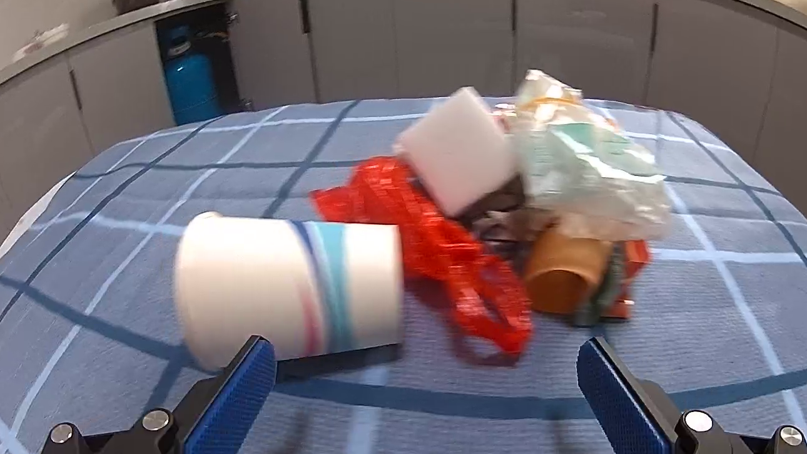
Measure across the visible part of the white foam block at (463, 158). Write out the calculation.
Actual size ≈ 5.7 cm
Edge pixels: (430, 110), (487, 193)
Apparent size = √((487 - 430)² + (193 - 110)²) = 101 px
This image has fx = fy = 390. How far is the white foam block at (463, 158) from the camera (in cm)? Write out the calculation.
Depth = focal length × actual size / apparent size = 390 × 5.7 / 101 = 22.0 cm
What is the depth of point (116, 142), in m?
1.08
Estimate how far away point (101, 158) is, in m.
0.42
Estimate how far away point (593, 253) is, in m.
0.17
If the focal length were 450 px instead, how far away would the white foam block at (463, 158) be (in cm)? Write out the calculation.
Depth = focal length × actual size / apparent size = 450 × 5.7 / 101 = 25.4 cm
